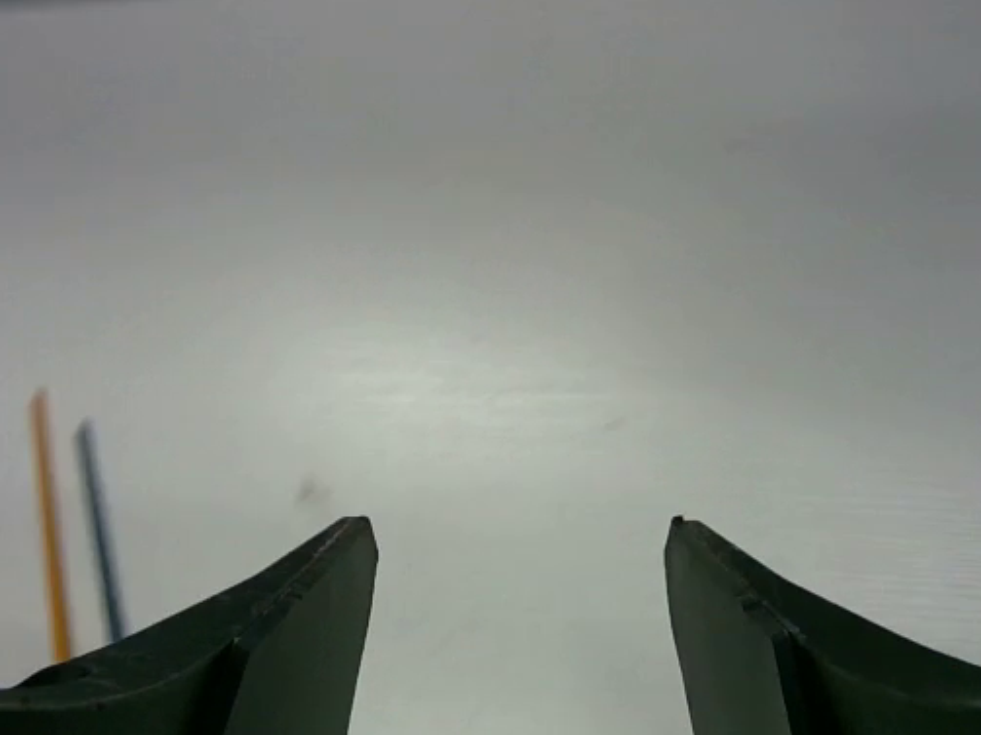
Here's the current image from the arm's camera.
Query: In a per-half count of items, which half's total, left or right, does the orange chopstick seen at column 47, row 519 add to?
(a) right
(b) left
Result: b
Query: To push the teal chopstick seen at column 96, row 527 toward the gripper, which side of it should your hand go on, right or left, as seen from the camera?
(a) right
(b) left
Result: b
